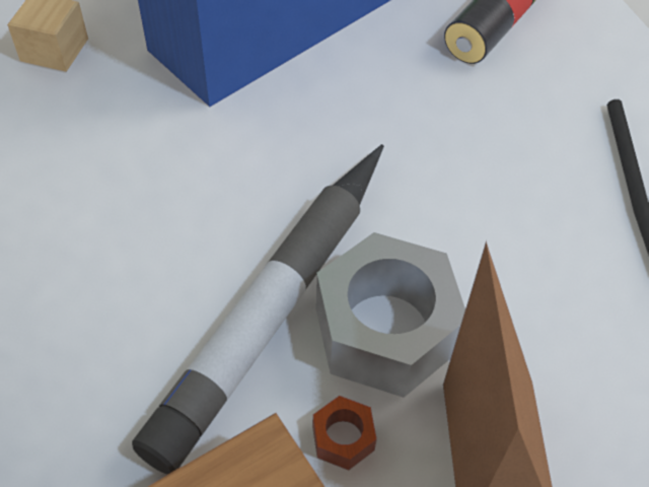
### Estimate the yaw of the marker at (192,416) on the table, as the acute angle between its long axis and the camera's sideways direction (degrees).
60°

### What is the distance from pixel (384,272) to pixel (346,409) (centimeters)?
4.3 centimeters

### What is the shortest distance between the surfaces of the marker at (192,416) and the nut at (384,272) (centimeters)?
0.4 centimeters

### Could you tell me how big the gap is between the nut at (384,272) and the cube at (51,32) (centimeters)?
13.6 centimeters

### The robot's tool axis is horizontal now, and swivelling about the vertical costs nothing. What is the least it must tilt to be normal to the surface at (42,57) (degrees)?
0°

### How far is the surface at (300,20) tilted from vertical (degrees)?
0°

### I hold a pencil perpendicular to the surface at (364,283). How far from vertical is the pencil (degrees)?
90°

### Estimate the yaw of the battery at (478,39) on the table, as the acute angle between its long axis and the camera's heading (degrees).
34°

